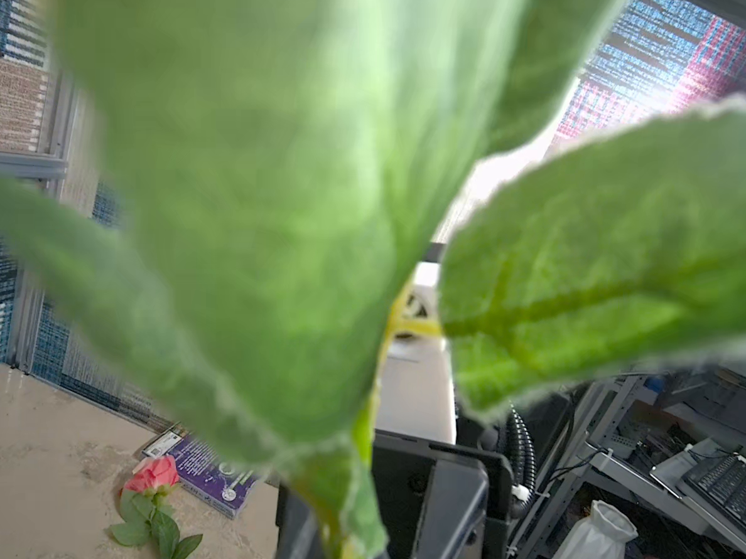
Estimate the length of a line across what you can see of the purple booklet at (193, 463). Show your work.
Actual span ≈ 19.5 cm
Opposite edges: (155, 439), (246, 497)
Span in pixels = sqrt((246 - 155)^2 + (497 - 439)^2) = 108 px
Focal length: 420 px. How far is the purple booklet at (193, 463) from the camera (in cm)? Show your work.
Depth = focal length * actual span / span in pixels = 420 * 19.5 / 108 = 75.8 cm
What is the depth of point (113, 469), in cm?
69.8
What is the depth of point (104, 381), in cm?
86.9
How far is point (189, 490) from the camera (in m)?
0.713
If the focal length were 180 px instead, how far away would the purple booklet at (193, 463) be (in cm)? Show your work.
Depth = focal length * actual span / span in pixels = 180 * 19.5 / 108 = 32.5 cm
